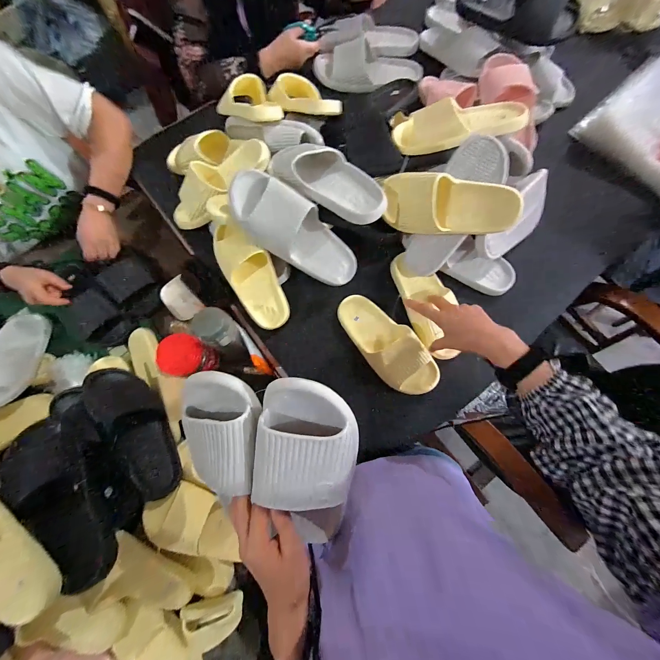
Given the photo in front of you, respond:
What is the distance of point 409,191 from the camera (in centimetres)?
52.6

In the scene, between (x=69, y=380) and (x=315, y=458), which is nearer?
(x=315, y=458)

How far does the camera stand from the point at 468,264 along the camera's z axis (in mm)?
635

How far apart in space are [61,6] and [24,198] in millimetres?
1483

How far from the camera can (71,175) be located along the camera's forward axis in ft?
2.338

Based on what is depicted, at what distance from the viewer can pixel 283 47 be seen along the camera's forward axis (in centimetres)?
69.8

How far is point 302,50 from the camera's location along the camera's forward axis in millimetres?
712

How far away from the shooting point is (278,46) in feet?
2.282

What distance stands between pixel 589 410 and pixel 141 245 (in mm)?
968

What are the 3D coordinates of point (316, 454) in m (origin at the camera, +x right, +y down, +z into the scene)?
(-0.015, 0.133, 0.300)

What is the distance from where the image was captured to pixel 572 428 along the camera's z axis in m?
0.320

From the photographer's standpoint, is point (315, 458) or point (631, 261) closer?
point (315, 458)

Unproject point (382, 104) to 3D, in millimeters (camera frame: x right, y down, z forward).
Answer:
(123, -525, 655)

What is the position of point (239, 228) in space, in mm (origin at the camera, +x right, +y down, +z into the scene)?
(-177, -198, 549)

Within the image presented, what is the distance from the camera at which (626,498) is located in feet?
0.800

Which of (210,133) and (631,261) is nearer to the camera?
(210,133)

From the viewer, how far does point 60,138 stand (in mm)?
674

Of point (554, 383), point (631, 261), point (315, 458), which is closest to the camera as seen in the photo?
point (315, 458)

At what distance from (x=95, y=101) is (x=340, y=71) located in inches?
23.27

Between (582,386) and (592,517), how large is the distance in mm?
138

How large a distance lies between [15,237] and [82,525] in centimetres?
74.5

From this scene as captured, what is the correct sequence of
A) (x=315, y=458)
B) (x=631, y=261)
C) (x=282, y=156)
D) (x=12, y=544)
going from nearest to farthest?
(x=315, y=458) → (x=12, y=544) → (x=282, y=156) → (x=631, y=261)

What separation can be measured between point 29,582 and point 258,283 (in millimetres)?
548
